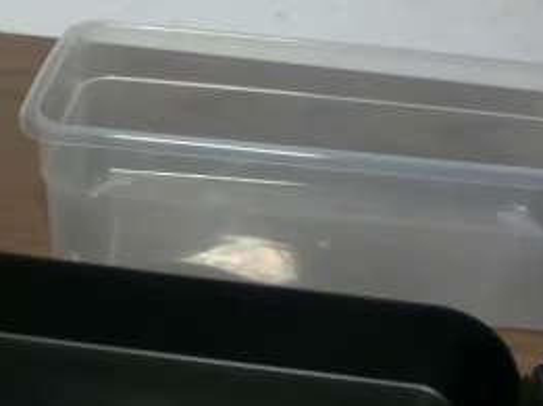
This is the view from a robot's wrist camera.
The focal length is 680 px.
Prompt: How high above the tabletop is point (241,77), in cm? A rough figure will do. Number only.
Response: 8

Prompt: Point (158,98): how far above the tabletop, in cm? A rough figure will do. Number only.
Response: 6

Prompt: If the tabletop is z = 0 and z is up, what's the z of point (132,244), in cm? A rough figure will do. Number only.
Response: 4

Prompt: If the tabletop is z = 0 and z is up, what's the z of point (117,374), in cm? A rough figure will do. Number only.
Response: 0

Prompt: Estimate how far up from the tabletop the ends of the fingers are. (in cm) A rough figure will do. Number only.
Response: 16

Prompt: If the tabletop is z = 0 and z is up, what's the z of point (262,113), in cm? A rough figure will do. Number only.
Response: 5

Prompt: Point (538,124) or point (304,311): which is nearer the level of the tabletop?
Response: point (304,311)

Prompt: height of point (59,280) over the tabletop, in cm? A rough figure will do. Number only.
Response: 4

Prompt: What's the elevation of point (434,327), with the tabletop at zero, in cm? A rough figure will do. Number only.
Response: 3

